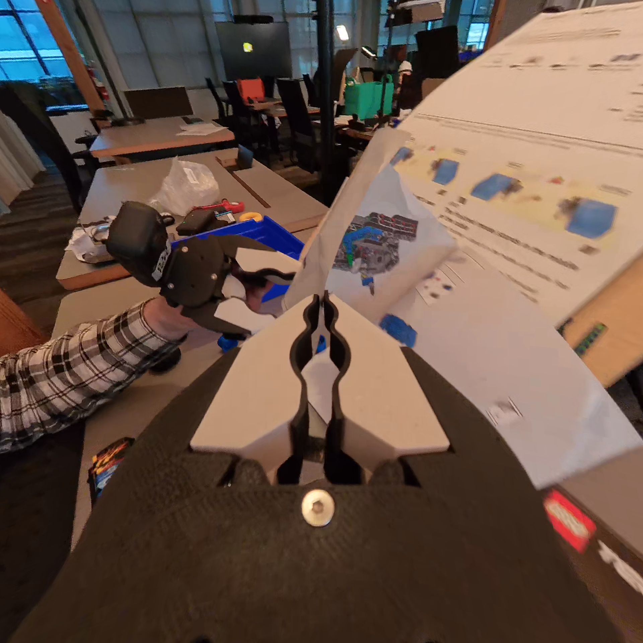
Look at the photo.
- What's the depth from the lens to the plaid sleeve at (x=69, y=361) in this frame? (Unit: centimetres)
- Somewhere near 34.1 centimetres.
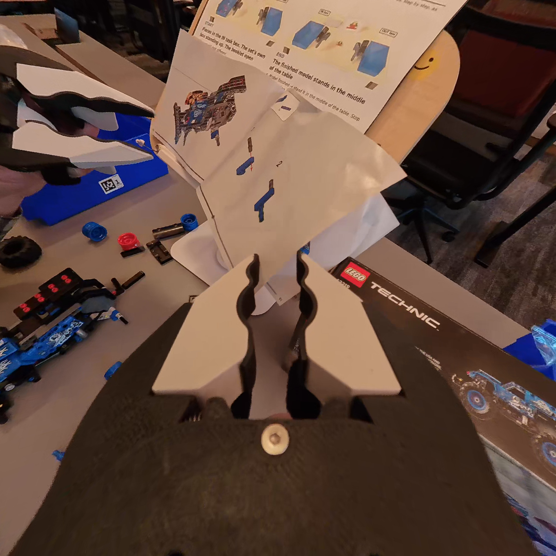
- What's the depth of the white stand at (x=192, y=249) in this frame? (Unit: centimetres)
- Somewhere near 44.3 centimetres.
